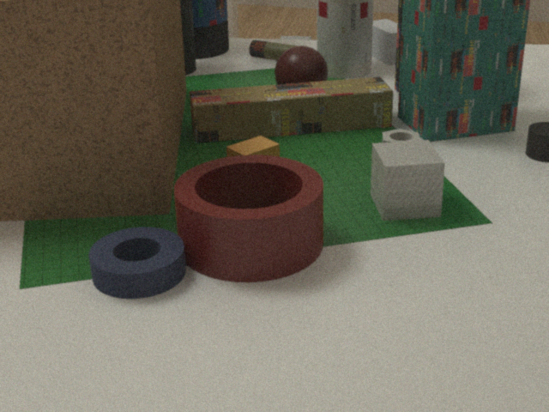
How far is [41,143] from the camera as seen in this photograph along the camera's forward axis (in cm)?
60.8

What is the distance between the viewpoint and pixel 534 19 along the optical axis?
361.1 centimetres

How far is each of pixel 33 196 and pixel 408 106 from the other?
0.363 meters

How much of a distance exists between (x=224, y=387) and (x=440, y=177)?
0.824ft

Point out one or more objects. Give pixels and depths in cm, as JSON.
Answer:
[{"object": "box", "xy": [291, 109], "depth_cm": 76.8}]

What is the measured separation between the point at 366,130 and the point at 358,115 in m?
0.017

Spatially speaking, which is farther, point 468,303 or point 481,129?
point 481,129

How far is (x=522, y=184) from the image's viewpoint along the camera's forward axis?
67.3 cm

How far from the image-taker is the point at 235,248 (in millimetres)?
537

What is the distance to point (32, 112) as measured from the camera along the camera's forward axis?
0.597 m

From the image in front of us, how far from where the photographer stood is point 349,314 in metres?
0.512

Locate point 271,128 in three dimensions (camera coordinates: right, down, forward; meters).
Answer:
(-0.003, -0.074, 0.774)

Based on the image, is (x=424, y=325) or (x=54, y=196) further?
(x=54, y=196)

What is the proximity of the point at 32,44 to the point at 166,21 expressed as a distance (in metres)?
0.149

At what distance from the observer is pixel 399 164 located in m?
0.605

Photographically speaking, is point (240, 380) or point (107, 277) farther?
point (107, 277)

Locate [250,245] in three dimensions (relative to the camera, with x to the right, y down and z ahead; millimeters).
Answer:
(-16, 26, 535)

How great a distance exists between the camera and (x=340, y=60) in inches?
36.31
